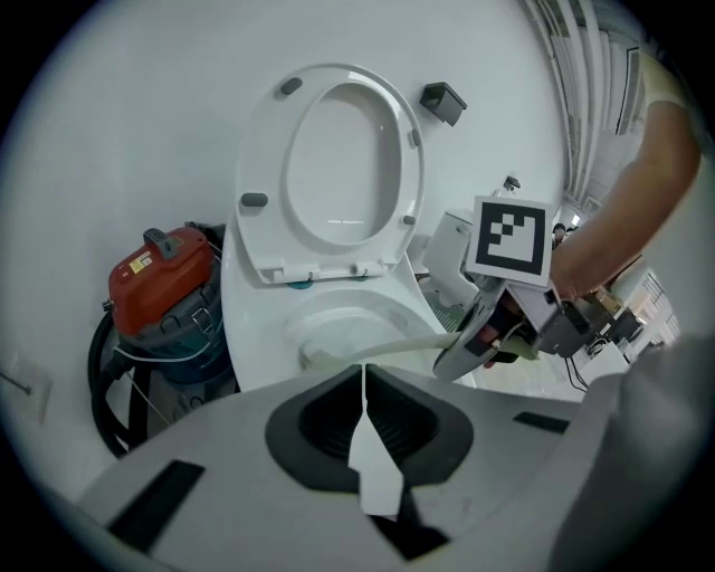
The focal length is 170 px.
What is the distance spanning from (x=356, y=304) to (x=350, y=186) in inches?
10.36

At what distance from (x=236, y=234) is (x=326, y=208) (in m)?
0.163

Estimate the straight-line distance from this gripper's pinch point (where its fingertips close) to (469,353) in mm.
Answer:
99

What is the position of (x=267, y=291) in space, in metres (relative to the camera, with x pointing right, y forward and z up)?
(-0.173, 0.288, -0.014)

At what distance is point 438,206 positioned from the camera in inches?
35.76

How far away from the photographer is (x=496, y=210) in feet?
0.334

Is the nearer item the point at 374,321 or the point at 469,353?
the point at 469,353

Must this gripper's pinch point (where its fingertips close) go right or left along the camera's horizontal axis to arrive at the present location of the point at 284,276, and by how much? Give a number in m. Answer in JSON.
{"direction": "left", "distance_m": 0.144}

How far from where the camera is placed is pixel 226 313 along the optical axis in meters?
0.197

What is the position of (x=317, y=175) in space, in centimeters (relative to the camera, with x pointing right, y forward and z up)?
(-7.6, 26.0, 18.8)

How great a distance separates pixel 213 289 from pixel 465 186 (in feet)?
4.355

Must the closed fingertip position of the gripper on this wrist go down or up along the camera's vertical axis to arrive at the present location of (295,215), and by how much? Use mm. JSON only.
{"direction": "up", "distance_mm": 162}

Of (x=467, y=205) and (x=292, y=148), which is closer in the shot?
(x=292, y=148)

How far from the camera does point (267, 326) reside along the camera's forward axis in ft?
0.779

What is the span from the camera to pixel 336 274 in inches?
14.05

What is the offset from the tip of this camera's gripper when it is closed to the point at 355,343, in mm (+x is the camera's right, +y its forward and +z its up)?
(-23, 324, -107)

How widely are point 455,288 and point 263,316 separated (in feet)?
2.495

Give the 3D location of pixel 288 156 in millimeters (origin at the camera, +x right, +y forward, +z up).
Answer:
(-108, 205, 189)

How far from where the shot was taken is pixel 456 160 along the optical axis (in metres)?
0.746

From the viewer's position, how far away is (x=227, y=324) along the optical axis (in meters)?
0.192

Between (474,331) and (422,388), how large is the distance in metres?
0.092

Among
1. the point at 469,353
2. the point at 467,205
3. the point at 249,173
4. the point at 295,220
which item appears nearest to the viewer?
the point at 469,353

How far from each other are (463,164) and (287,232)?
107.9cm

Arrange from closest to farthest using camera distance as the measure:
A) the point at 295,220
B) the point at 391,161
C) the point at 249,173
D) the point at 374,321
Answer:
the point at 249,173 < the point at 295,220 < the point at 391,161 < the point at 374,321

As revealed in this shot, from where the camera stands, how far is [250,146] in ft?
0.556

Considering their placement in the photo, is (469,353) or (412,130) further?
(412,130)

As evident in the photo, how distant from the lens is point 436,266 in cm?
80.4
